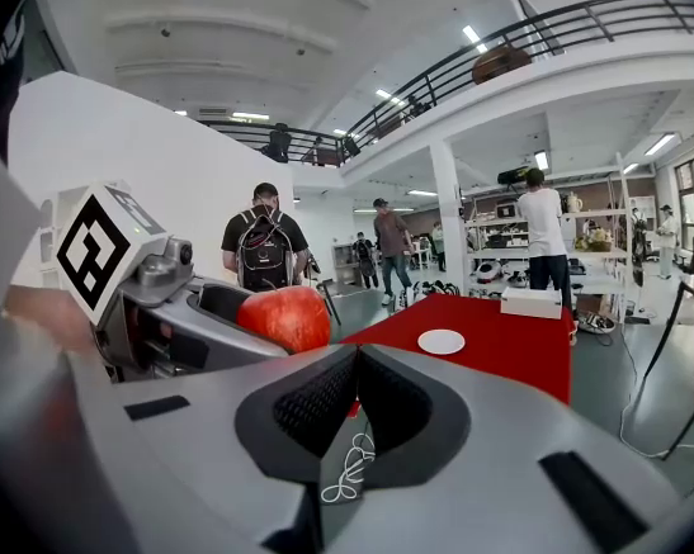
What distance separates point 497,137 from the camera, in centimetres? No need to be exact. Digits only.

213

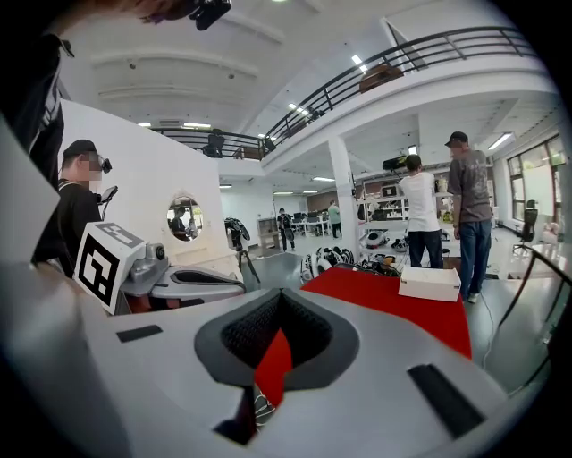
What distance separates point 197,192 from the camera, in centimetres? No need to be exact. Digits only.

157

